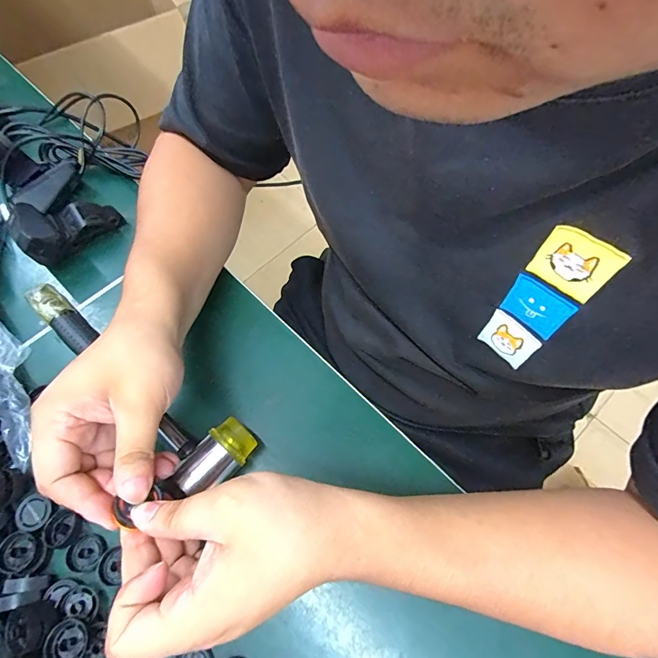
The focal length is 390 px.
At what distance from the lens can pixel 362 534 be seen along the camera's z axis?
198 millimetres

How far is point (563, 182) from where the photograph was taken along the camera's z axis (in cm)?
19.2

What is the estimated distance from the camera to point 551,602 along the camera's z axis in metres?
0.199

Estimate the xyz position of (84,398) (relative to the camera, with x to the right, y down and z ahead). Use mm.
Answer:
(-137, 39, 211)

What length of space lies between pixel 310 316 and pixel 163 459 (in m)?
0.302

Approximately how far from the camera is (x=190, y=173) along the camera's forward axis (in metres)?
0.347

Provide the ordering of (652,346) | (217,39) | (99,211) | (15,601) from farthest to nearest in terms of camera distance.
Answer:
(99,211) > (217,39) > (15,601) > (652,346)

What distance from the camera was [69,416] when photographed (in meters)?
0.208

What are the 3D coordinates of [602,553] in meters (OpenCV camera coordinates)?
(0.149, 0.124, 0.217)

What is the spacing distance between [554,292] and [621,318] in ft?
0.113

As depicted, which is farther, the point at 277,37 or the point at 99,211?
the point at 99,211

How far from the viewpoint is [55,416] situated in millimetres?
204

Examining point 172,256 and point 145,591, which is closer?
point 145,591

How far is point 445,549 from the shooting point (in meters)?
0.202

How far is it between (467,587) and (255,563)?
0.110m

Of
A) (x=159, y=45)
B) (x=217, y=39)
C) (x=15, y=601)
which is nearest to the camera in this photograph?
(x=15, y=601)

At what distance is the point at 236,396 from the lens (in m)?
0.324

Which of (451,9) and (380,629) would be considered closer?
(451,9)

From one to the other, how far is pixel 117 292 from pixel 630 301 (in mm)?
391

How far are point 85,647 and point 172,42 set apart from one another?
1.432 metres

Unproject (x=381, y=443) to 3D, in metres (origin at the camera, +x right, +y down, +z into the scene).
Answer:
(0.041, 0.092, 0.310)

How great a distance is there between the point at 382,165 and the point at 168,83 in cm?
122.9

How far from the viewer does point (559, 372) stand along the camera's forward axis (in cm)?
26.3
